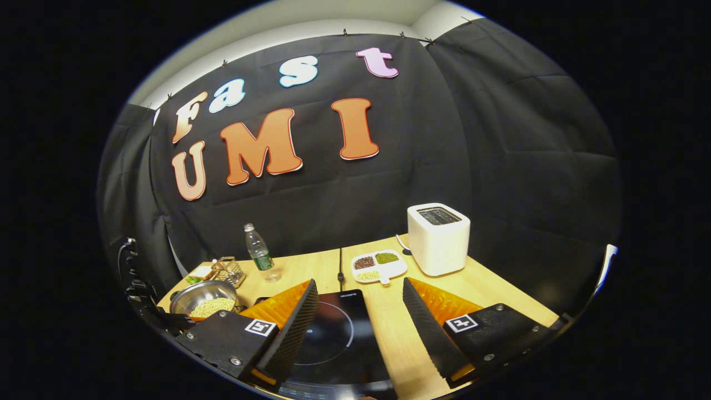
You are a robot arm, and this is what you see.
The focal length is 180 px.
Taking pixel x=410, y=334 as the closer one, how much farther is pixel x=369, y=257 in centimeters? Answer in JSON.
=> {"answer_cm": 33.9}
Distance from camera to pixel x=236, y=259 minus distance to pixel x=229, y=137: what is it in centimeters? Answer in JSON.
=> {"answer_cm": 18.4}
Where along the depth axis is pixel x=220, y=182, counting from the camera in centimeters? Answer in JSON.
=> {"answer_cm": 66.4}
Quick sanity check: pixel x=306, y=278 more than 20cm out from the camera? Answer in JSON.
=> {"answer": true}
Tell me the distance from the viewpoint to pixel x=331, y=172. (in centimeters) Answer in JSON.
=> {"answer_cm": 75.3}
What is the distance between pixel x=331, y=172 and pixel x=220, y=182, measured point to point in centimeters? Answer in JSON.
=> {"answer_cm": 55.4}
